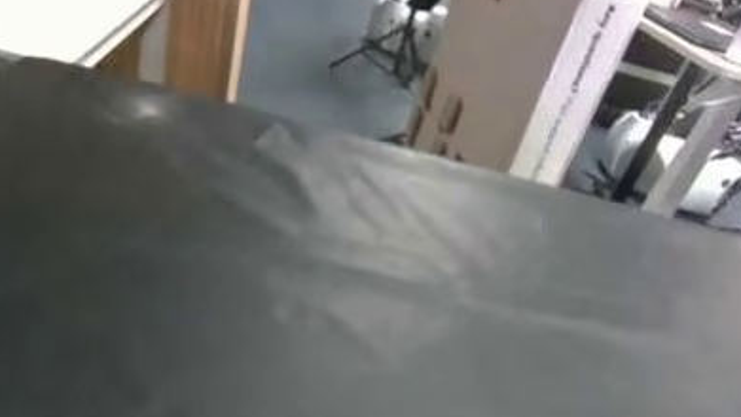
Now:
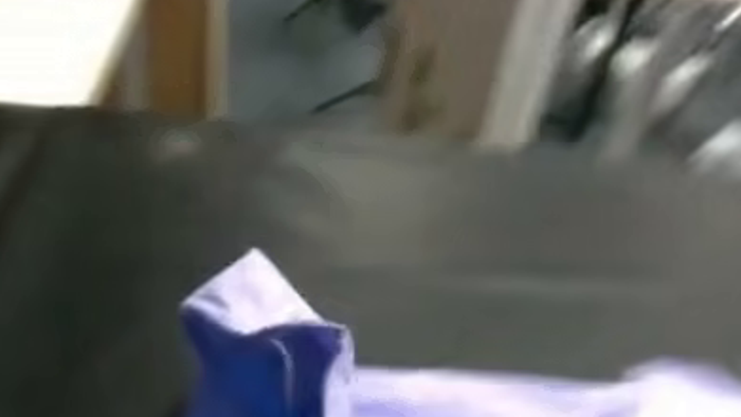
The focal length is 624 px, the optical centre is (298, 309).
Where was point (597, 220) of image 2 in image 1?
[594, 263]
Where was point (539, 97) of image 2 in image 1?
[563, 160]
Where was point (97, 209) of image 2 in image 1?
[30, 152]
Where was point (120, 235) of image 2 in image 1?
[44, 181]
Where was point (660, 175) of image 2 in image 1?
[673, 232]
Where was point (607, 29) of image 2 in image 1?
[647, 120]
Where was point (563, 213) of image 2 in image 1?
[557, 249]
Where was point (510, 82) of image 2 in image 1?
[536, 140]
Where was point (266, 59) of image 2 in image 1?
[304, 97]
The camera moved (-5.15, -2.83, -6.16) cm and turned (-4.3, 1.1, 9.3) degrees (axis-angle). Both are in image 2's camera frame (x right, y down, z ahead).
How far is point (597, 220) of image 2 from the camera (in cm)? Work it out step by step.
Same point in image 1: (594, 263)
Lens distortion: small
With the camera's turn undone = (594, 263) rotated by (4.3, -1.1, -9.3) degrees = (568, 170)
Parallax in y = 170 - 220 = -50 px
Pixels from centre = 170 - 309 = -139 px
Depth = (focal length * move down - pixels from centre * move ahead) / parallax = (624 * (-2.83) - (-139) * (-6.16)) / (-50) = (-1765.92 - 856.24) / (-50) = -2622.16 / (-50) = 52.4 cm
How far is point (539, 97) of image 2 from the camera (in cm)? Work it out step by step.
Same point in image 1: (563, 160)
Lens distortion: small
With the camera's turn undone = (563, 160) rotated by (4.3, -1.1, -9.3) degrees = (523, 70)
Parallax in y = 70 - 97 = -27 px
Pixels from centre = 70 - 309 = -239 px
Depth = (focal length * move down - pixels from centre * move ahead) / parallax = (624 * (-2.83) - (-239) * (-6.16)) / (-27) = (-1765.92 - 1472.24) / (-27) = -3238.16 / (-27) = 119.9 cm
